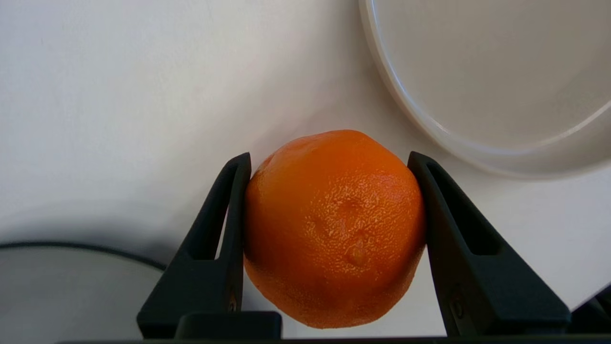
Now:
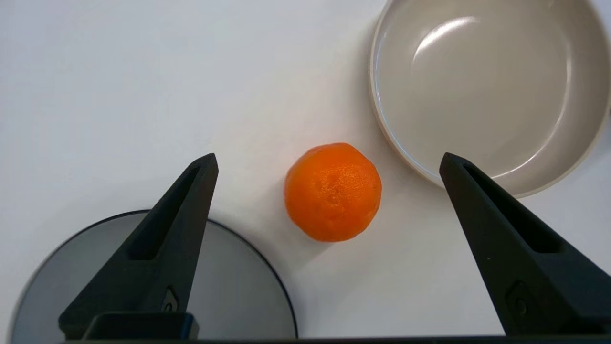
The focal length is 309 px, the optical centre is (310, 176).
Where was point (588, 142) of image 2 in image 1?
out of view
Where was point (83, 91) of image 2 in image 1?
out of view
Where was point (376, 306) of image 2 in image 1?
hidden
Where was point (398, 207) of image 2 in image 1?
hidden
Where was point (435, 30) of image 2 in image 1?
out of view
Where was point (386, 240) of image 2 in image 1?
hidden
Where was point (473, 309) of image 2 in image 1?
hidden
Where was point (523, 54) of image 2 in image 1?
out of view
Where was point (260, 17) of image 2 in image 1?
out of view
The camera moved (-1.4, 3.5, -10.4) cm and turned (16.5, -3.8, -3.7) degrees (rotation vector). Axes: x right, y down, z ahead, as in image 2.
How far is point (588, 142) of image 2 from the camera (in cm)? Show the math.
In image 1: out of view, so can't triangulate
Depth ~ 26.5 cm
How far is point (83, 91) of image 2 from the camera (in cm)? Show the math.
In image 1: out of view, so can't triangulate
Depth ~ 25.7 cm
